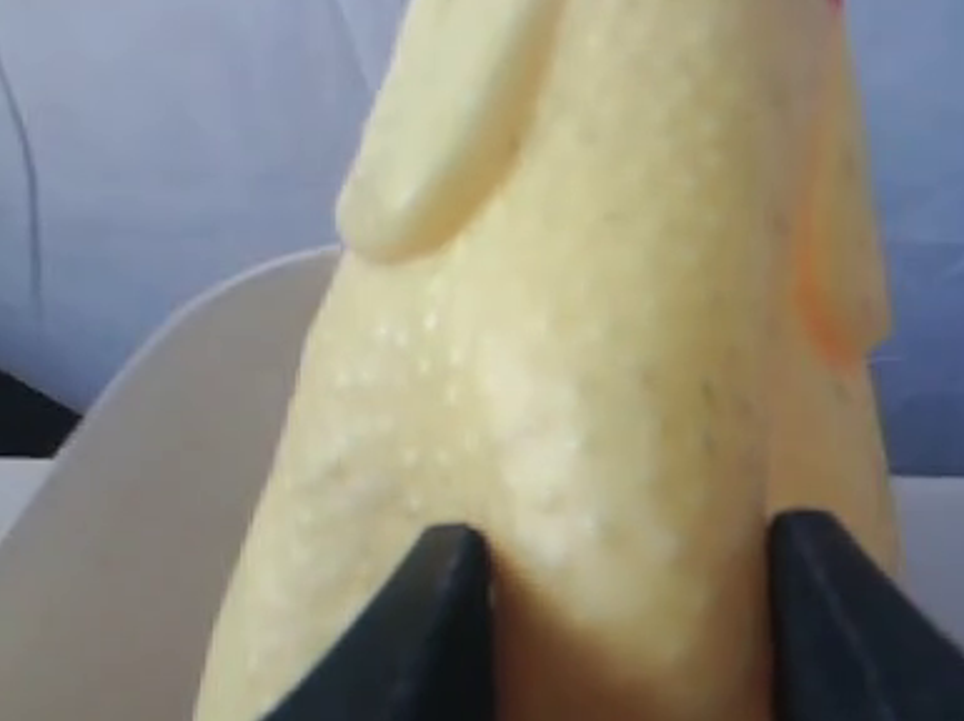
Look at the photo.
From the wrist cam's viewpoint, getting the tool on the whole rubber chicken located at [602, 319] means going up.
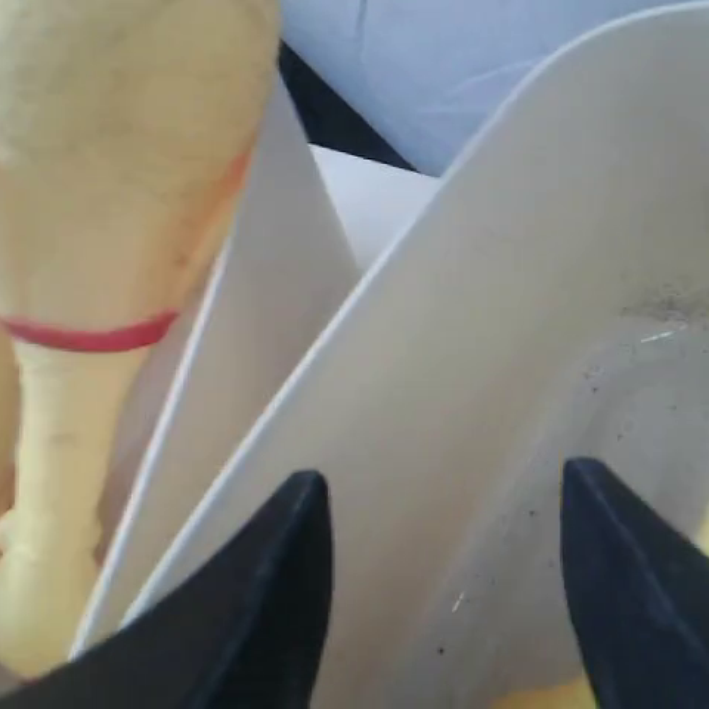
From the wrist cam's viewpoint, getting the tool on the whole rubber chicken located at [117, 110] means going up.
